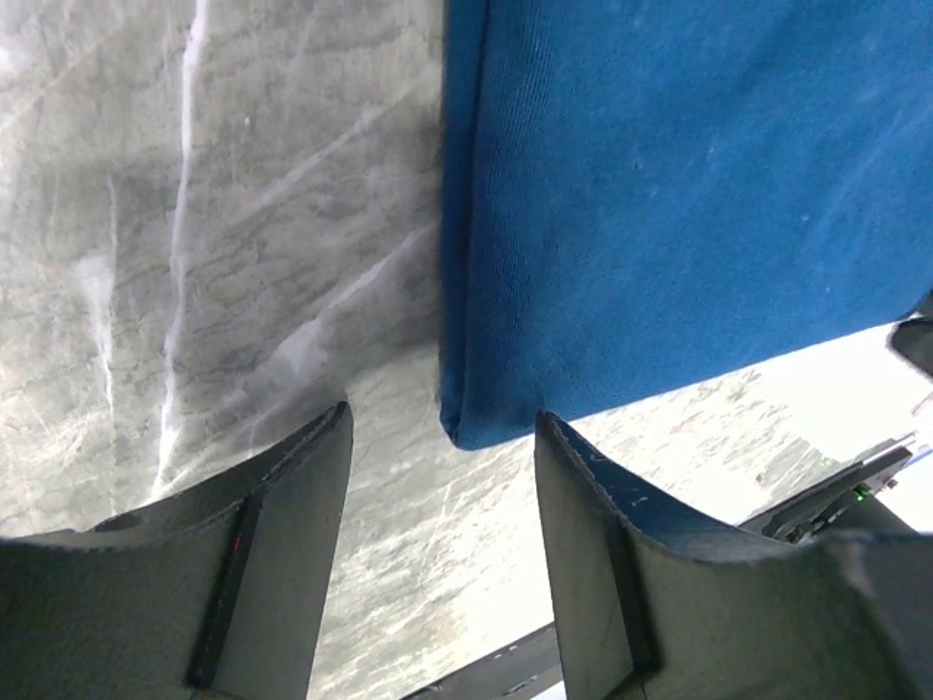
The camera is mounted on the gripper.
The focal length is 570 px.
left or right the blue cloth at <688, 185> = right
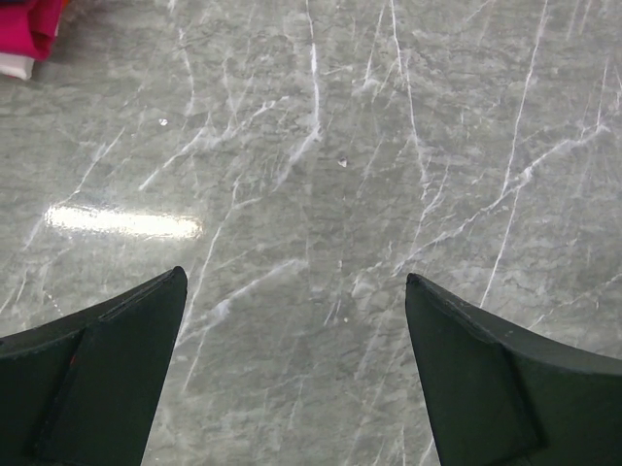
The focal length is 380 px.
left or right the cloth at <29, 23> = left
